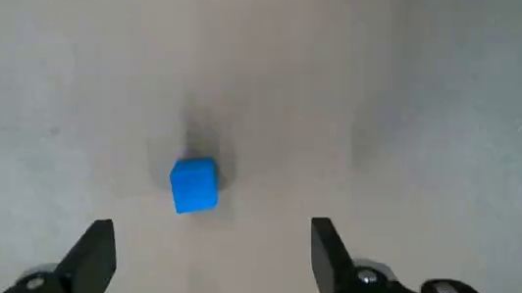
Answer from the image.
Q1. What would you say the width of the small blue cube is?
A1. 21 mm

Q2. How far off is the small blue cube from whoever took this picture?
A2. 172 mm

